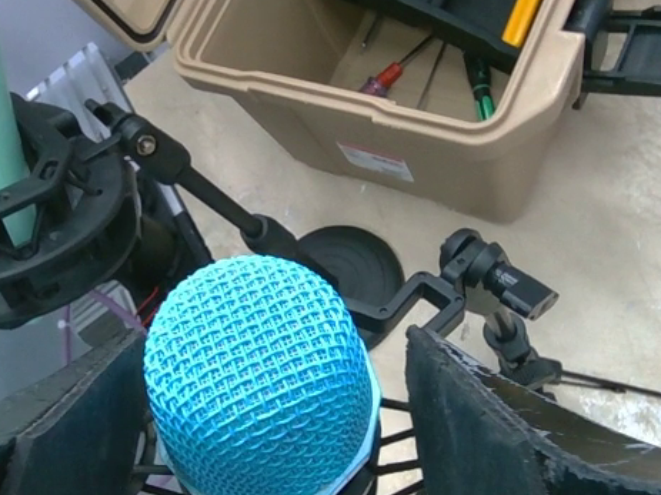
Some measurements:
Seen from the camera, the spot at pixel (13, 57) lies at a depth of 665 mm.
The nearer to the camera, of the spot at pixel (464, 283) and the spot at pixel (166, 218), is the spot at pixel (464, 283).
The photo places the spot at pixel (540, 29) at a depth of 319 mm.
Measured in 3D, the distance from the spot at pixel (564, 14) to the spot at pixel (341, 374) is 278 mm.
